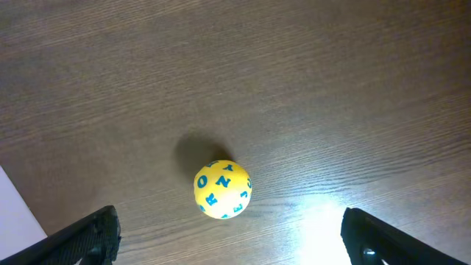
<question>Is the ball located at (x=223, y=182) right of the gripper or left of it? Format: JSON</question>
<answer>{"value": "left"}</answer>
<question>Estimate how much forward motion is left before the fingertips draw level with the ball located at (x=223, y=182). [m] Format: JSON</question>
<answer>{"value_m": 0.130}</answer>
